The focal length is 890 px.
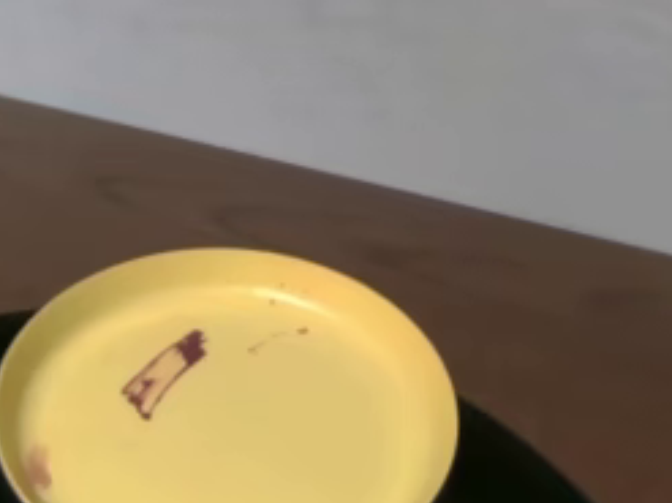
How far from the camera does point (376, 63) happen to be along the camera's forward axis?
61.4 centimetres

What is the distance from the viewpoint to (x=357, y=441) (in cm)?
36.1

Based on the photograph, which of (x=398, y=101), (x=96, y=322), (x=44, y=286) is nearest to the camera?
(x=96, y=322)

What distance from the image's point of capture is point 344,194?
0.627 metres

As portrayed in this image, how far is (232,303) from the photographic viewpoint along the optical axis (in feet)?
1.358

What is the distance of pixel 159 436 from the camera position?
350 mm

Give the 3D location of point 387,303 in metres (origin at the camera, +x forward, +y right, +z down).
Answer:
(0.402, 0.022, 0.023)

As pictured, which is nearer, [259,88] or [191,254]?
[191,254]

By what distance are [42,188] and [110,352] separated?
23.0cm

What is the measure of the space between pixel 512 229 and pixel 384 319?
0.239 m

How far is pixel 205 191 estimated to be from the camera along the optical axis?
600 mm

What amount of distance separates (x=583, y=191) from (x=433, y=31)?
0.147 m

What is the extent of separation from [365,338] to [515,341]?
11.5cm

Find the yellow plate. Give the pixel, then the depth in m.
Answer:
(224,414), 0.365 m

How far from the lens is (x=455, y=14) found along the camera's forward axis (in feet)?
1.924

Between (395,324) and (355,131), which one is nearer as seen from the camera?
(395,324)

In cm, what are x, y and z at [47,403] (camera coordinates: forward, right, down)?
(35.0, -11.8, 6.2)

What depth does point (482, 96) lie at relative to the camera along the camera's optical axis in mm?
603
